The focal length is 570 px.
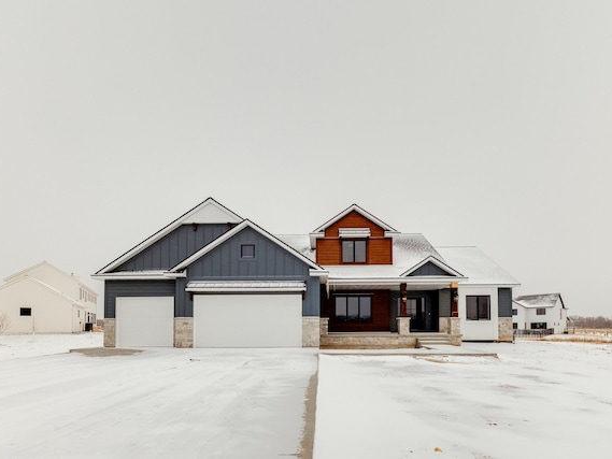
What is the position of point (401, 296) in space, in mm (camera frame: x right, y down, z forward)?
(5073, 3535, 30305)

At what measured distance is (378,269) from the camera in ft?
104

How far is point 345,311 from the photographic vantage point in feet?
111

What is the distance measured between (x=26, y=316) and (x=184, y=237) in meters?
36.9

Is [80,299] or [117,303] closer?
[117,303]

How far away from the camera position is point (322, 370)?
1717cm

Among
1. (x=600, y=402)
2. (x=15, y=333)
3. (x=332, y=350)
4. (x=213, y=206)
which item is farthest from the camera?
(x=15, y=333)

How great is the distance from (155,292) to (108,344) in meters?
3.58

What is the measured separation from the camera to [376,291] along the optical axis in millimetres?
34145

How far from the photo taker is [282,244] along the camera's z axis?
27.7 m

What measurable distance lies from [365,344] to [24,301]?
146ft

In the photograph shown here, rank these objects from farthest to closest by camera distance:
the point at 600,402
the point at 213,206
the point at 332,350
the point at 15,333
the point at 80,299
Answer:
the point at 80,299 → the point at 15,333 → the point at 213,206 → the point at 332,350 → the point at 600,402

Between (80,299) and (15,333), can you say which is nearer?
(15,333)

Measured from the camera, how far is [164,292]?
2940cm

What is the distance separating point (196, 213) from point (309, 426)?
23.7 m

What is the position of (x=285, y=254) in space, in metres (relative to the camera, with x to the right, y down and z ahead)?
(-0.99, 1.21, 27.87)

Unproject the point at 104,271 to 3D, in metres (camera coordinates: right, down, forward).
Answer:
(-10.32, 2.16, 29.30)

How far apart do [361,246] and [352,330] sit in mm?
5019

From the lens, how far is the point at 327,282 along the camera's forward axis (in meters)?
30.1

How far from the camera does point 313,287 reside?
27.7 meters

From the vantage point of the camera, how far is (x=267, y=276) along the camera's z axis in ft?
90.9

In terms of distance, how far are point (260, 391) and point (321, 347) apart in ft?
54.0

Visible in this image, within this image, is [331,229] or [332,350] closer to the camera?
[332,350]
